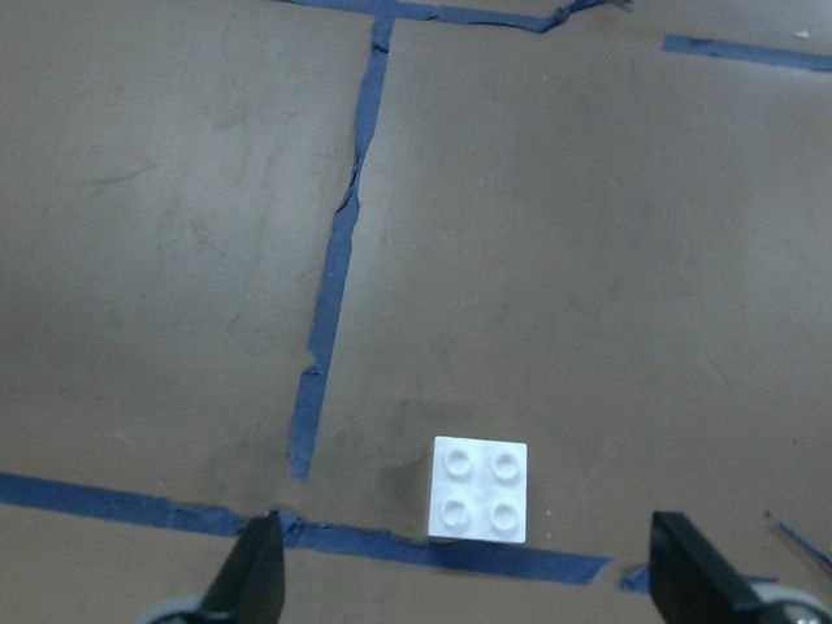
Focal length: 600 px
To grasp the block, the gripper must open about 0.031 meters.
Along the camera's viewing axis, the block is 0.199 meters out.
